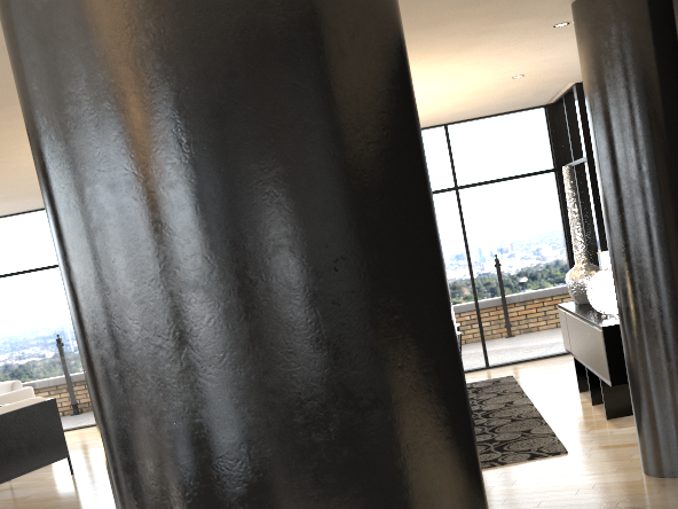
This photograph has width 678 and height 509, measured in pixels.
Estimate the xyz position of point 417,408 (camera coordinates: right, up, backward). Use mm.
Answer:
(176, -347, -2260)

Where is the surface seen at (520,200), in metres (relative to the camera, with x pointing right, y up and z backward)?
(2.00, 0.60, -11.19)

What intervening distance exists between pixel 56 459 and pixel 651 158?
635 cm

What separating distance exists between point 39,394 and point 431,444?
37.5 feet

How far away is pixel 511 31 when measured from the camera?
634 centimetres

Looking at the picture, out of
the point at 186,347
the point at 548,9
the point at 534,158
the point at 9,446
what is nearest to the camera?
the point at 186,347

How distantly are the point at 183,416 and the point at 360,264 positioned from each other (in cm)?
50

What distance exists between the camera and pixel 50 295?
12.9m

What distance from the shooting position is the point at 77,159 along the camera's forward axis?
2158 millimetres

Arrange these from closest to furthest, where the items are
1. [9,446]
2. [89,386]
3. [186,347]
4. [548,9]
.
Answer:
[186,347]
[89,386]
[548,9]
[9,446]

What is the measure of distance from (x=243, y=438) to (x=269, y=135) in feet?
2.06

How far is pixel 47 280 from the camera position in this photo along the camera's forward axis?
12877 mm

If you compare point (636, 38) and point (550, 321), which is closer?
point (636, 38)

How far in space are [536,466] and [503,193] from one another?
517 cm

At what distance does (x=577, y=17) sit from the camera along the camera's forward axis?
5728mm

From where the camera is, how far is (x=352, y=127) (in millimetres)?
2234

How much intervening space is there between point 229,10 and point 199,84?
16 centimetres

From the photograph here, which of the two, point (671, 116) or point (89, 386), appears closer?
point (89, 386)

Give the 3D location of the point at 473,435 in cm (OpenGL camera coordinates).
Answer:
(33, -44, -245)

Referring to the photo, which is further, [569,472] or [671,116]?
[569,472]

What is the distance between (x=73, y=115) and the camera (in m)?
2.15

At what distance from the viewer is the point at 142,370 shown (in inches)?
84.4

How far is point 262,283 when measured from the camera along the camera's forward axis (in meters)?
2.13
